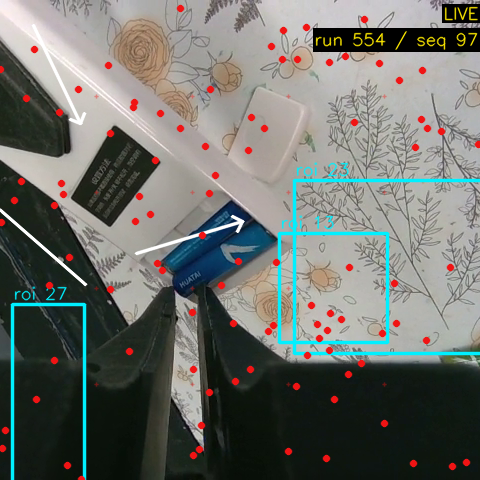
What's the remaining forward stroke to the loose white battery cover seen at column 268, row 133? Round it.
0.12 m
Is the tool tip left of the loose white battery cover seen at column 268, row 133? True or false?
true
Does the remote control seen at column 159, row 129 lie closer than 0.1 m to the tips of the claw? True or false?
true
